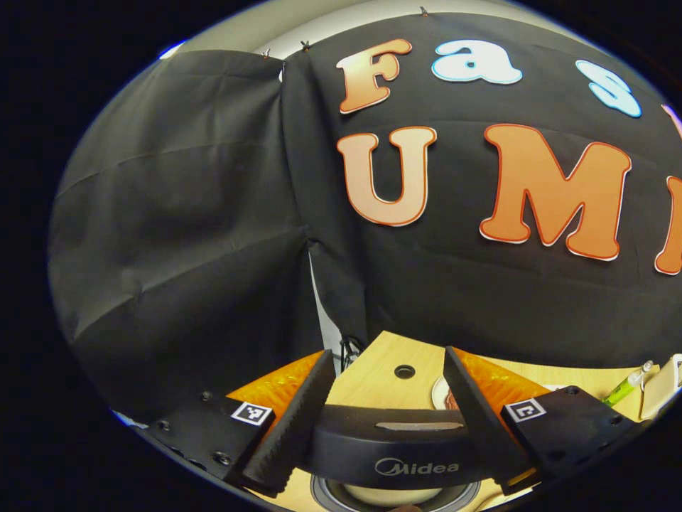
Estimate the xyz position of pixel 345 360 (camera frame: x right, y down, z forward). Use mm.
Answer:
(3, 671, 1165)

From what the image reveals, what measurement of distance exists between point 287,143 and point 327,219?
0.375m

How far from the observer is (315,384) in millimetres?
106

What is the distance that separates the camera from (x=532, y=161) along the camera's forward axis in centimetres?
30.5

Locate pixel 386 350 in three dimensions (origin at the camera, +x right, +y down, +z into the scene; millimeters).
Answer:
(122, 313, 601)

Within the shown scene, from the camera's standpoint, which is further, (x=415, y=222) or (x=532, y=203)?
(x=415, y=222)

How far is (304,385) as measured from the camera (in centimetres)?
9.9

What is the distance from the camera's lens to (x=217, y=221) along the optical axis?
60.1cm

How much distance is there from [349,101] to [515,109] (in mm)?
486

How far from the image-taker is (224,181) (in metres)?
0.604

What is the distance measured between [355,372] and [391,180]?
0.593 meters

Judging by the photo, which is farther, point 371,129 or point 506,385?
point 371,129

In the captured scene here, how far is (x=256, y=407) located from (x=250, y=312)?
2.386 feet

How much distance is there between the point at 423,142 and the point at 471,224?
26.1cm

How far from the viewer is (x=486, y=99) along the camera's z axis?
12.72 inches

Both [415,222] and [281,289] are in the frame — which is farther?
[281,289]

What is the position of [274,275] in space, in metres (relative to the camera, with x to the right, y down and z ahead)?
(-0.241, 0.078, 0.791)

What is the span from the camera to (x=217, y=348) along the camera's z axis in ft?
2.009

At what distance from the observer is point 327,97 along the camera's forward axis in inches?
23.87

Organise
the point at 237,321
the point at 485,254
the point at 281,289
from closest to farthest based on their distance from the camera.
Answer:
the point at 485,254
the point at 237,321
the point at 281,289

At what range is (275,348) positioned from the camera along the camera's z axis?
85.0cm

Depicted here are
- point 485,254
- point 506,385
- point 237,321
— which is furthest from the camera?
point 237,321

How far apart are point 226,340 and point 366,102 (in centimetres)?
95.0
